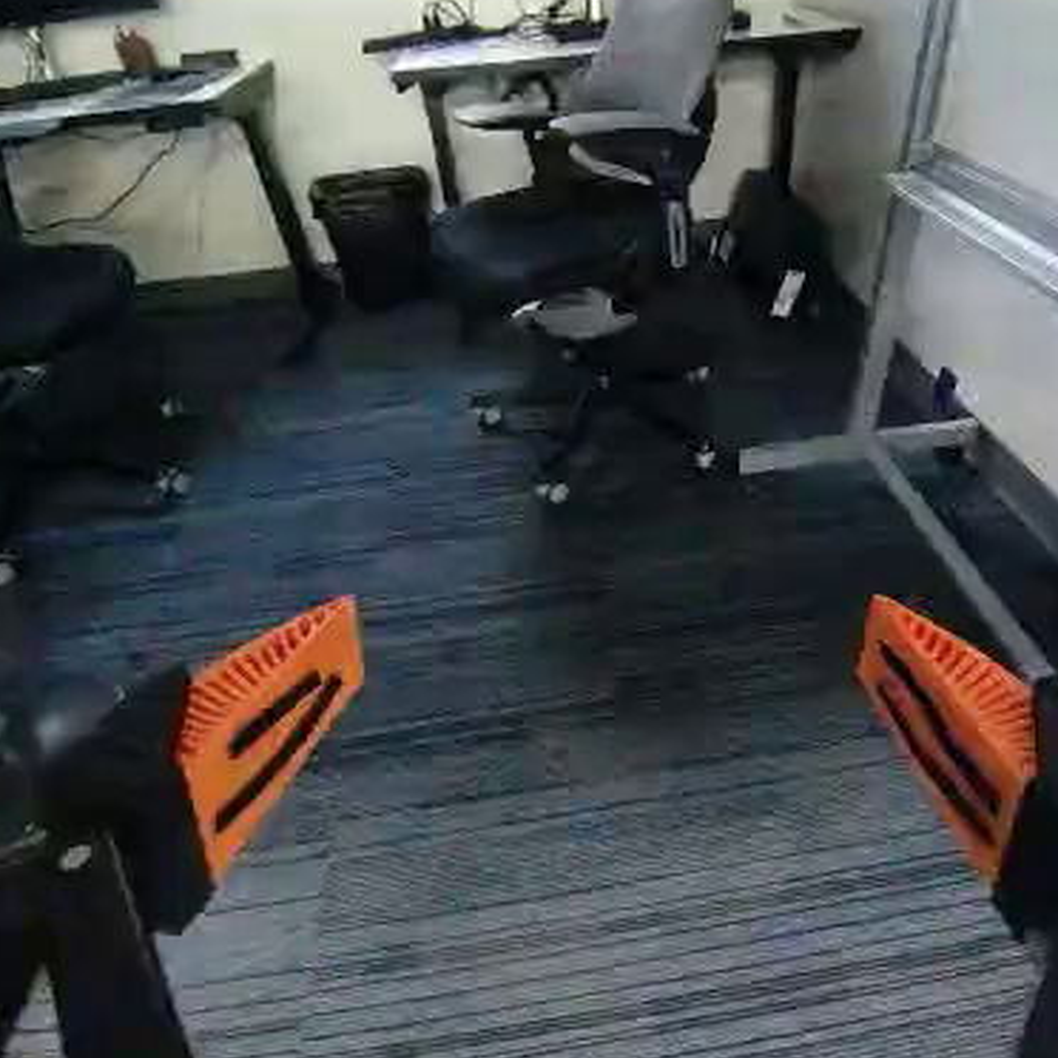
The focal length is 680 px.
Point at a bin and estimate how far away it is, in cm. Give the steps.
Position in the image: (376, 231)
Edge pixels: (367, 169), (388, 307)
Apparent span = √((388 - 367)² + (307 - 169)²) = 140 px
True span ≈ 44.3 cm
Distance = focal length × true span / apparent span = 680 × 44.3 / 140 = 215.2 cm
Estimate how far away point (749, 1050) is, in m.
0.772
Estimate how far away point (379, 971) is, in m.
0.859
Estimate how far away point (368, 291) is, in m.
2.320
